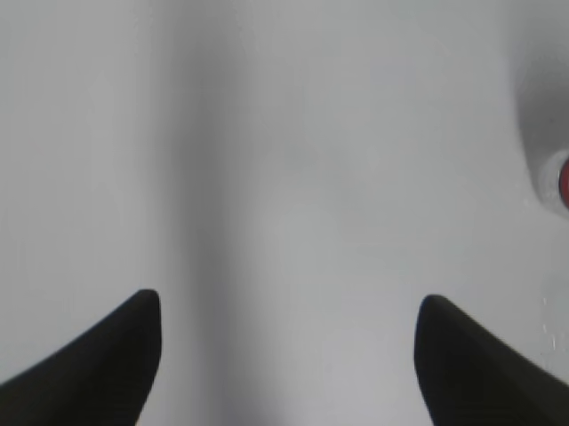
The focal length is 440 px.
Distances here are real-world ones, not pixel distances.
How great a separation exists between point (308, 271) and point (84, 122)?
0.783ft

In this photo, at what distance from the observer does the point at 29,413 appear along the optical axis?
0.066 m

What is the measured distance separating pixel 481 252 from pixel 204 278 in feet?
0.777

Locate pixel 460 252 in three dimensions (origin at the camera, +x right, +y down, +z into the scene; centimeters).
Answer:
(14.9, 4.6, 37.1)

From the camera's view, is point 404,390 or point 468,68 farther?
point 468,68

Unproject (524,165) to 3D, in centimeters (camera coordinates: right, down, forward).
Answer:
(20.3, -2.8, 37.4)

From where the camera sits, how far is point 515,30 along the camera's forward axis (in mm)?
382

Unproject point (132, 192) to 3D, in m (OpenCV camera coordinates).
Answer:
(-0.135, -0.006, 0.387)

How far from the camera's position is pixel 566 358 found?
0.362 m

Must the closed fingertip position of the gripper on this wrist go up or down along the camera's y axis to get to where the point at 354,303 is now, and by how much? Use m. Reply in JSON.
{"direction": "down", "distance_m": 0.057}

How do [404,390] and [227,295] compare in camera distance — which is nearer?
[404,390]

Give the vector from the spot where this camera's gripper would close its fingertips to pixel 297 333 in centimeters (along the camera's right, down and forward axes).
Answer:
(0.9, 8.3, 25.2)

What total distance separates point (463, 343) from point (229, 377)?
1.045 ft

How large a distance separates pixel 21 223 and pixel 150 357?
0.364 m

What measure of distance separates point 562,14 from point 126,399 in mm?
450

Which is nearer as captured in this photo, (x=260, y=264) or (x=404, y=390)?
(x=404, y=390)

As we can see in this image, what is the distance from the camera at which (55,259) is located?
386 millimetres

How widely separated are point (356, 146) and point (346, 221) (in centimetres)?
6.6

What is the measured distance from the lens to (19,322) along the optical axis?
0.384 metres

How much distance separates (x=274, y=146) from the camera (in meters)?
0.384

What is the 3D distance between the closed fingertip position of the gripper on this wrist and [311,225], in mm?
259

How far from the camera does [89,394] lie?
7.2 cm

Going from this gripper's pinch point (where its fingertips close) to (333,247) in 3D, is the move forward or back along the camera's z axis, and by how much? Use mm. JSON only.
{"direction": "forward", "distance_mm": 255}

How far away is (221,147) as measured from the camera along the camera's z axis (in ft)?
1.267

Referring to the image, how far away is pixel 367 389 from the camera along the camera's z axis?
1.205ft
